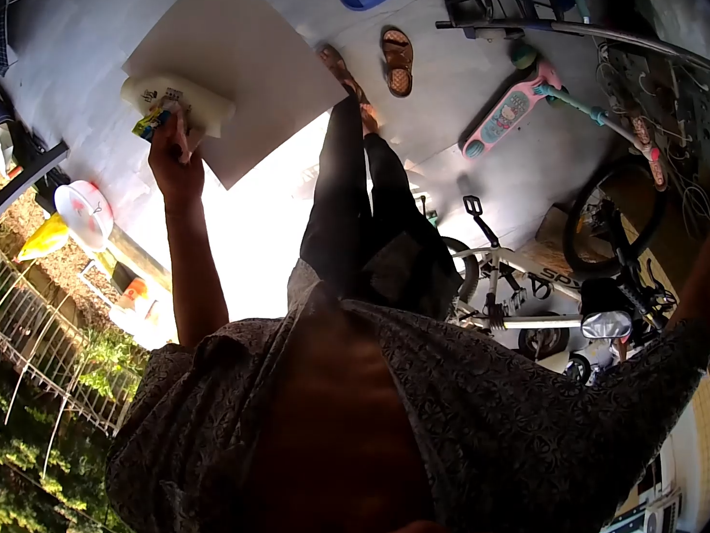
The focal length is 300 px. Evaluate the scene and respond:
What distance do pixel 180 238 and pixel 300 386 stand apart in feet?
0.952

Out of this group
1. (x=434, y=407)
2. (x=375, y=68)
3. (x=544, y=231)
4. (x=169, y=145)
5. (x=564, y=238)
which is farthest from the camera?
(x=544, y=231)

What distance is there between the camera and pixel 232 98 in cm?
33.8

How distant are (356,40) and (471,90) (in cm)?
49.3

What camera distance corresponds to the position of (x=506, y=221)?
1.335 m

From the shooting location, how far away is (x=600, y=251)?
3.325ft

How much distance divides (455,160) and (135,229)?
2295 mm

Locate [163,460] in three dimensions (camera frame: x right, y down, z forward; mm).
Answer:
(-143, 152, 157)

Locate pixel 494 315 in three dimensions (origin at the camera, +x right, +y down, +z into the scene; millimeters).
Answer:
(475, 168, 920)

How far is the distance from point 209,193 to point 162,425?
5.255ft

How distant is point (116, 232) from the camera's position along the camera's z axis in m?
1.809

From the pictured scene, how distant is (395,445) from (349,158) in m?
0.789

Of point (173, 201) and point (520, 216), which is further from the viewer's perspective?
point (520, 216)

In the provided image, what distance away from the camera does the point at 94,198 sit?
1459 millimetres

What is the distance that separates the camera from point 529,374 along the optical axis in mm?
212

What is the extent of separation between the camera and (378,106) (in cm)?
108.1

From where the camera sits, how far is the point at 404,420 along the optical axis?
0.607 feet

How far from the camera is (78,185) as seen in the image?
4.729ft

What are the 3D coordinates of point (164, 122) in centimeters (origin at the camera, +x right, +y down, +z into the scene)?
(-25.8, -19.6, 30.8)

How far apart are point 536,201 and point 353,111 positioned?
1012 mm

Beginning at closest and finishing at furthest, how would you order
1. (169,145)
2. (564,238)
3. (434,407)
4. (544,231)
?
(434,407) → (169,145) → (564,238) → (544,231)

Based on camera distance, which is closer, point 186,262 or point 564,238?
point 186,262
